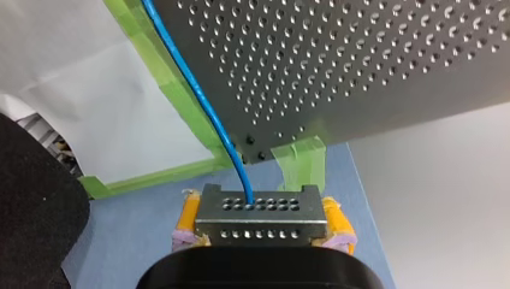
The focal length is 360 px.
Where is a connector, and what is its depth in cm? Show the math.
Pixel: (259, 211)
Edges: (196, 214), (325, 214)
Span in the image = 325 - 196 = 129 px
Real span: about 4.0 cm
Distance from the camera = focal length * real span / span in the image = 360 * 4.0 / 129 = 11.2 cm
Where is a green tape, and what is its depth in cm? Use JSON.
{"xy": [171, 90], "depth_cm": 45.1}
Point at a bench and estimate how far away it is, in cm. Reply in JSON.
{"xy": [362, 54], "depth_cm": 36.6}
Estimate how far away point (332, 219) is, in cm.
11.8
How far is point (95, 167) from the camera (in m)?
0.62
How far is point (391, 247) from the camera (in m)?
0.76
